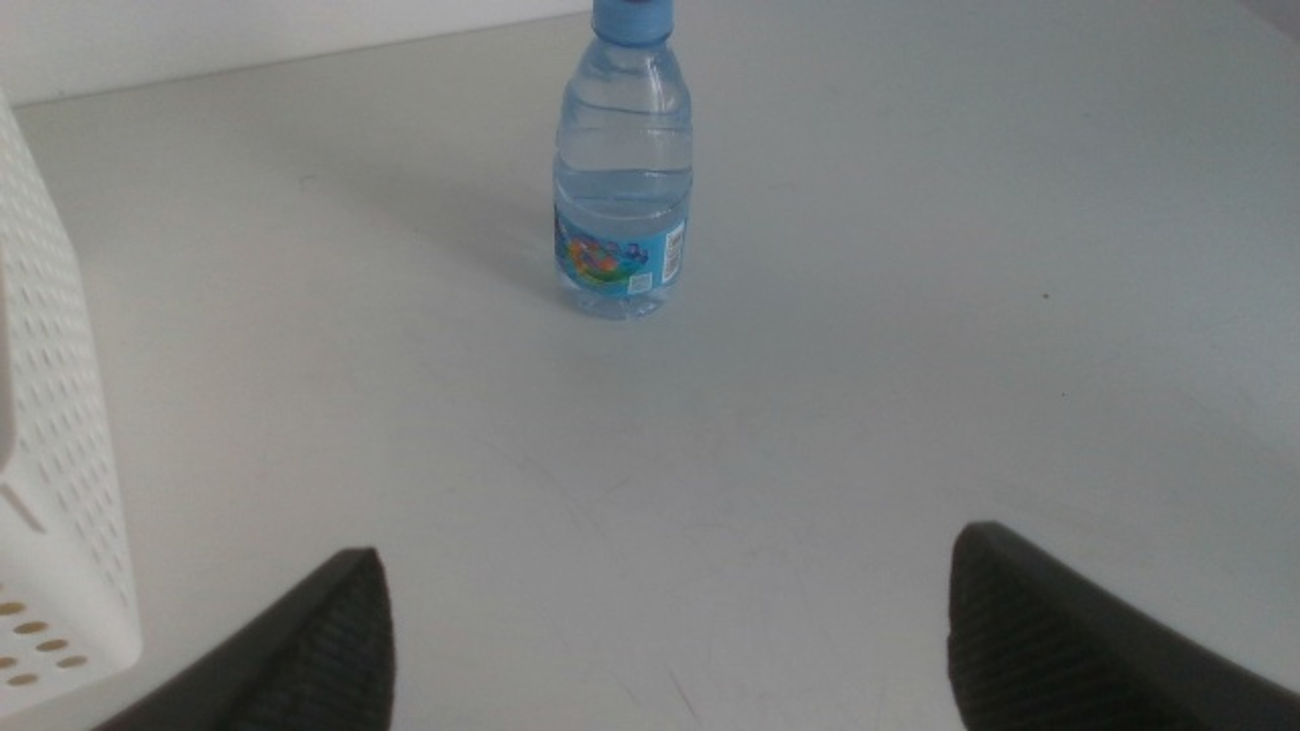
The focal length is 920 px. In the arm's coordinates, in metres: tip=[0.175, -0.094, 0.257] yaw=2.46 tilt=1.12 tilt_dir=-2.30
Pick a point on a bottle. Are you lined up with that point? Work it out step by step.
Bottle: at (624, 202)
Where the gripper would land if lowered straight down: below the picture
Offset right in the picture ≈ -0.001 m
Offset up in the picture ≈ 0.274 m
Picture right, in the arm's axes = (cos(yaw), sin(yaw)) = (cos(2.46), sin(2.46)) = (-0.777, 0.630)
Picture up, in the arm's axes = (-sin(yaw), cos(yaw)) = (-0.630, -0.777)
Move = offset right × picture right + offset up × picture up = -0.001 × (-0.777, 0.630) + 0.274 × (-0.630, -0.777) = (-0.172, -0.214) m
Goal = tip + move = (0.175, -0.094) + (-0.172, -0.214) = (0.003, -0.308) m
Length of the move = √((-0.172)² + (-0.214)²) = 0.275 m
Lined up (within 0.02 m)? 0.275 ≥ 0.02, so no
